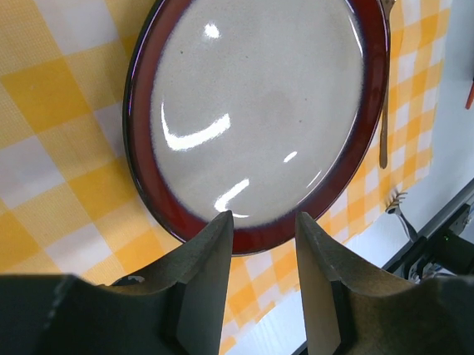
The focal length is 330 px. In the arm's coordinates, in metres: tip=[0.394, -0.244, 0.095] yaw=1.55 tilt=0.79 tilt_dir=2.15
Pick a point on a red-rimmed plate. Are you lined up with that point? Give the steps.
Red-rimmed plate: pixel (258, 75)
Going straight down, the gripper lands at: (193, 171)
Error right in the picture ≈ 0.047 m
Error up in the picture ≈ 0.051 m
Picture right, in the arm's axes = (cos(yaw), sin(yaw)) = (cos(1.55), sin(1.55)) = (0.021, 1.000)
Picture up, in the arm's axes = (-sin(yaw), cos(yaw)) = (-1.000, 0.021)
Move = error right × picture right + error up × picture up = 0.047 × (0.021, 1.000) + 0.051 × (-1.000, 0.021) = (-0.050, 0.048) m
Target = tip + move = (0.394, -0.244) + (-0.050, 0.048) = (0.344, -0.196) m
Length of the move = √((-0.050)² + 0.048²) = 0.069 m
Lined up (within 0.02 m)? 0.069 ≥ 0.02, so no
